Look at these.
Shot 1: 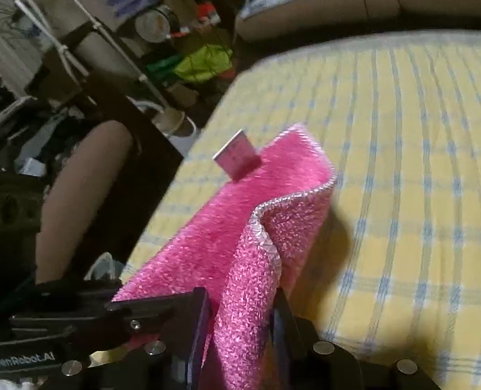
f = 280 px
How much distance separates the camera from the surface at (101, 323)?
roughly 100 mm
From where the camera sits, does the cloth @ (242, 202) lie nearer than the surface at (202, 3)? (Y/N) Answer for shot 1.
Y
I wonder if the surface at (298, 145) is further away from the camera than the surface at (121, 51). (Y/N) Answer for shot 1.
N
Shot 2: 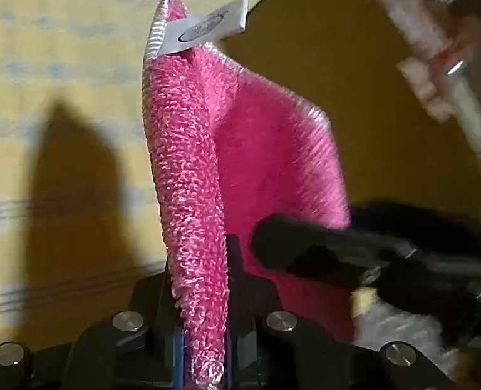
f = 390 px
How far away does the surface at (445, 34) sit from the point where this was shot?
roughly 698 mm
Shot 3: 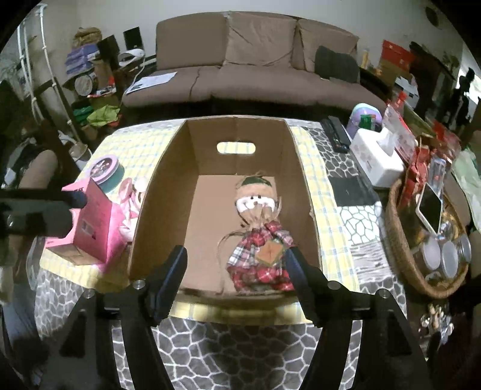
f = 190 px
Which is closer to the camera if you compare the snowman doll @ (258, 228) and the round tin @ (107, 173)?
the snowman doll
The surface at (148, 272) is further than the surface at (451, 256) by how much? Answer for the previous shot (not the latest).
roughly 107 mm
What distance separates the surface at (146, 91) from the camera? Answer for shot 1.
roughly 1182 mm
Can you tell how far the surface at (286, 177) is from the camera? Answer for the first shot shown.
roughly 141 mm
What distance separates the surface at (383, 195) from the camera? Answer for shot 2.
roughly 290 mm
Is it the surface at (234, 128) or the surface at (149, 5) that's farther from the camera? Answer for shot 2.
the surface at (149, 5)
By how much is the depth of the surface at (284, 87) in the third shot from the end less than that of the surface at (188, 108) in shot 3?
576 mm
